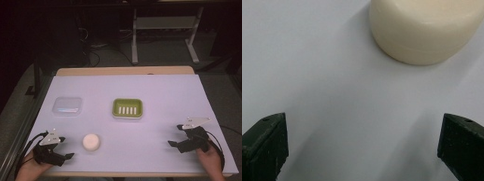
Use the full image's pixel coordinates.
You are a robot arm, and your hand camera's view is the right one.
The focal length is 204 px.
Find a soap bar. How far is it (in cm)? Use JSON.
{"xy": [429, 28], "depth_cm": 10.5}
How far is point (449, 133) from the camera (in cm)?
8.8
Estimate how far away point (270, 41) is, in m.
0.150
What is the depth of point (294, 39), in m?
0.150
